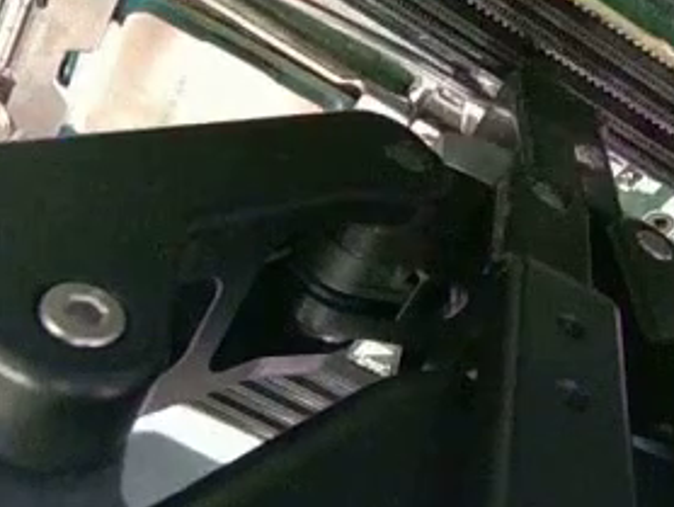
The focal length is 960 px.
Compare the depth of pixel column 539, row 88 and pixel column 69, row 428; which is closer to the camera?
Pixel column 69, row 428
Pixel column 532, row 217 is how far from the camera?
11.5 centimeters
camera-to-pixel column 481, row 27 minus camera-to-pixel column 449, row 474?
6.9 centimeters
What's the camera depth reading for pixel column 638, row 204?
17.1 centimeters
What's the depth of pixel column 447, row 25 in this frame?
15.1 centimeters
